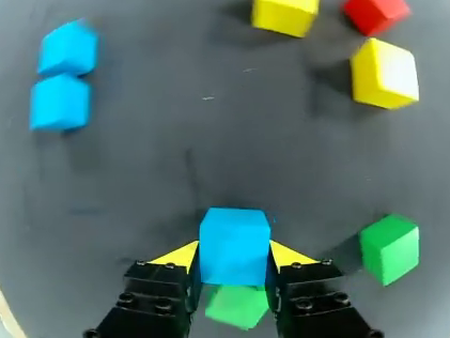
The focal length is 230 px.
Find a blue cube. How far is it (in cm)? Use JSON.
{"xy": [233, 234], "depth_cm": 9.3}
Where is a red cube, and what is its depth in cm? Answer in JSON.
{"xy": [375, 6], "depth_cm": 9.2}
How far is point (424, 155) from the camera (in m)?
0.120
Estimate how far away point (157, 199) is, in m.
0.129
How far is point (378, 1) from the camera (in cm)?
8.9
